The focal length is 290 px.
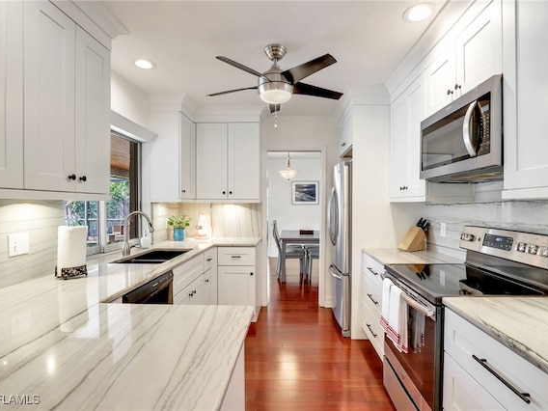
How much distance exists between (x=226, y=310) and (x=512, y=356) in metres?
1.02

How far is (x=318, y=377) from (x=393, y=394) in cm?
56

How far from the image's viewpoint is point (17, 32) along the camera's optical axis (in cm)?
124

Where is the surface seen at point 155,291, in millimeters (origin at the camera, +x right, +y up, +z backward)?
(-746, -547, -1854)

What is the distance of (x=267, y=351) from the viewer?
265cm

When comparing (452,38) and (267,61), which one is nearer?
(452,38)

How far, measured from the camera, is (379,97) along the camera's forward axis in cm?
286

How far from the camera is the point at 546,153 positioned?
1086 mm

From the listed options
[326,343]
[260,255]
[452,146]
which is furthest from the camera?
[260,255]

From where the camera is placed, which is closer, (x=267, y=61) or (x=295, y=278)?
(x=267, y=61)

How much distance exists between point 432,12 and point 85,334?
92.3 inches

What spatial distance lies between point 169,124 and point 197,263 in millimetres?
1561

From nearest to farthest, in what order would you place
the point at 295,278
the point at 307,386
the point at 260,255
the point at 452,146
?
1. the point at 452,146
2. the point at 307,386
3. the point at 260,255
4. the point at 295,278

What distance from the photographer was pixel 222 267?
10.7 feet

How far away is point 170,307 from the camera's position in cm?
126

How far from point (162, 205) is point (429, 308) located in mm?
2995

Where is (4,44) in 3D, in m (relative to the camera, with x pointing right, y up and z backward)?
(-1.07, 0.64, -1.18)

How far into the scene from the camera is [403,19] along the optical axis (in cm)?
179

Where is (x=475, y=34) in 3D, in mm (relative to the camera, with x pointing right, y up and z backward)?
(1070, 910, -1510)

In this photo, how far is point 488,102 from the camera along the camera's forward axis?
1.36m

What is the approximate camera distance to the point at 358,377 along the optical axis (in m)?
2.25

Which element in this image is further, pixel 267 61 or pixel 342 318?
pixel 342 318

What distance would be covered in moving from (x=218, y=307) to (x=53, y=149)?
3.65ft
